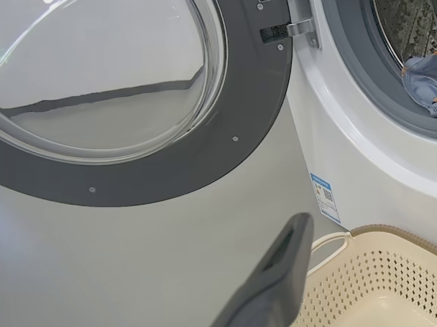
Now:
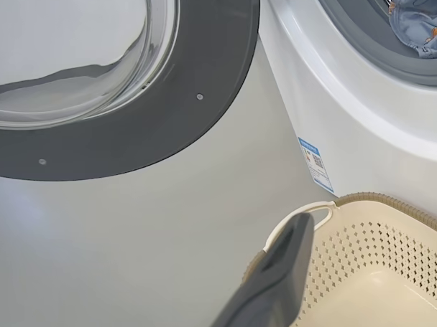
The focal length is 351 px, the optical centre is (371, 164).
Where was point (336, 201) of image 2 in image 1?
[351, 232]
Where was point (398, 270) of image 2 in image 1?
[403, 294]
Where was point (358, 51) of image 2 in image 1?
[377, 106]
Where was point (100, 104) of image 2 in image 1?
[153, 144]
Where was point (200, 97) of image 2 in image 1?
[235, 139]
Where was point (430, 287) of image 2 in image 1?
[433, 309]
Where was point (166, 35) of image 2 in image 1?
[214, 88]
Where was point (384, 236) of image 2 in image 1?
[391, 263]
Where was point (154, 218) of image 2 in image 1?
[167, 246]
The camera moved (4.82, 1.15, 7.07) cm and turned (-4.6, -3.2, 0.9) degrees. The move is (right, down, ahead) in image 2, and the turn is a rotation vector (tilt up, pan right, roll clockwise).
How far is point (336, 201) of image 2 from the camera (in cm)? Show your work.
In image 1: (351, 232)
Lens distortion: small
With the camera's turn undone = (351, 232) rotated by (4.6, 3.2, -0.9) degrees = (372, 203)
Parallax in x = 372 - 336 = 36 px
Pixels from centre = 372 - 371 = 1 px
Depth = (focal length × move right - pixels from centre × move ahead) / parallax = (351 × 4.82 - 1 × 7.07) / 36 = (1691.82 - 7.07) / 36 = 1684.75 / 36 = 46.8 cm
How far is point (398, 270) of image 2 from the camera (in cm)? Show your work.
In image 1: (403, 294)
Lens distortion: small
With the camera's turn undone = (403, 294) rotated by (4.6, 3.2, -0.9) degrees = (424, 263)
Parallax in x = 424 - 398 = 26 px
Pixels from centre = 424 - 371 = 53 px
Depth = (focal length × move right - pixels from centre × move ahead) / parallax = (351 × 4.82 - 53 × 7.07) / 26 = (1691.82 - 374.71) / 26 = 1317.11 / 26 = 50.7 cm
